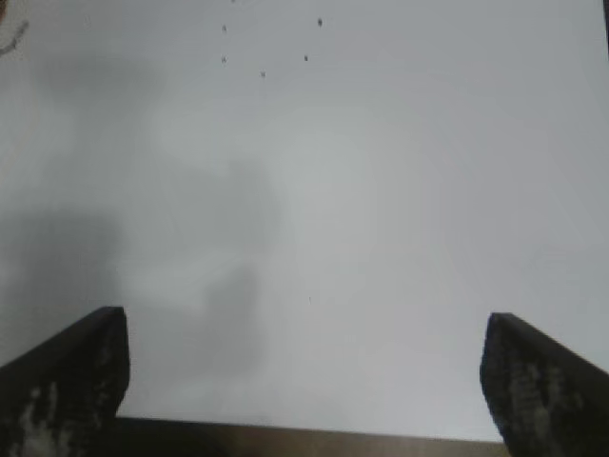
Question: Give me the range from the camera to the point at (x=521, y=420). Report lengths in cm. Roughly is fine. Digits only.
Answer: 10

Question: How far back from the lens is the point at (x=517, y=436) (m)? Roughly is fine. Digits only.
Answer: 0.11

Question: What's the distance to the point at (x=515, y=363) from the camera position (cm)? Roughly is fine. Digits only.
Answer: 11

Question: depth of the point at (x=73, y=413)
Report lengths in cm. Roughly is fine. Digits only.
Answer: 10

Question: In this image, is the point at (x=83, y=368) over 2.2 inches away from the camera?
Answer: yes

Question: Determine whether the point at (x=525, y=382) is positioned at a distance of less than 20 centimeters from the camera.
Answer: yes

